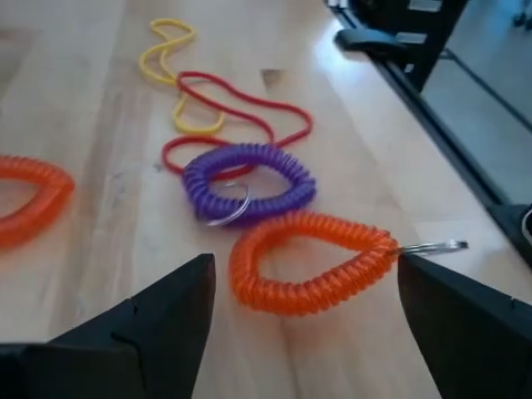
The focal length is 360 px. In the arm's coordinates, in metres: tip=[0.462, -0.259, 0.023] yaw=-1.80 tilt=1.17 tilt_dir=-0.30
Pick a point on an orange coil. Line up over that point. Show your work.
Orange coil: at (282, 298)
Spot straight below the gripper: (299, 278)
Gap right in the image ≈ -0.006 m
Gap up in the image ≈ -0.006 m
Image right, in the arm's axes = (cos(yaw), sin(yaw)) = (cos(-1.80), sin(-1.80)) = (-0.227, -0.974)
Image up, in the arm's axes = (-sin(yaw), cos(yaw)) = (0.974, -0.227)
Move = gap right × image right + gap up × image up = -0.006 × (-0.227, -0.974) + (-0.006) × (0.974, -0.227) = (-0.004, 0.007) m
New position = tip + move = (0.462, -0.259) + (-0.004, 0.007) = (0.458, -0.252) m
Length of the move = √((-0.004)² + 0.007²) = 0.008 m
Lined up before moving (within 0.02 m)? 0.008 < 0.02, so yes
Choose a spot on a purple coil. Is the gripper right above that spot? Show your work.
Purple coil: at (215, 206)
Spot straight below the gripper: (299, 278)
Gap right in the image ≈ -0.030 m
Gap up in the image ≈ 0.037 m
Image right, in the arm's axes = (cos(yaw), sin(yaw)) = (cos(-1.80), sin(-1.80)) = (-0.227, -0.974)
Image up, in the arm's axes = (-sin(yaw), cos(yaw)) = (0.974, -0.227)
Move = gap right × image right + gap up × image up = -0.030 × (-0.227, -0.974) + 0.037 × (0.974, -0.227) = (0.043, 0.021) m
New position = tip + move = (0.462, -0.259) + (0.043, 0.021) = (0.505, -0.238) m
Length of the move = √(0.043² + 0.021²) = 0.048 m
Lined up (within 0.02 m)? 0.048 ≥ 0.02, so no
